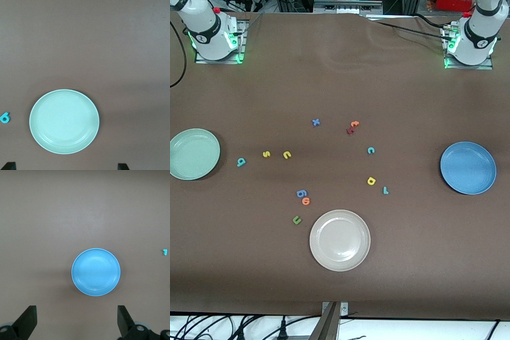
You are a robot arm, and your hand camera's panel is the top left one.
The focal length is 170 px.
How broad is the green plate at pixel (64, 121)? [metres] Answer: Roughly 0.200 m.
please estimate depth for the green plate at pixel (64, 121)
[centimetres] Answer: Roughly 50.9 cm.
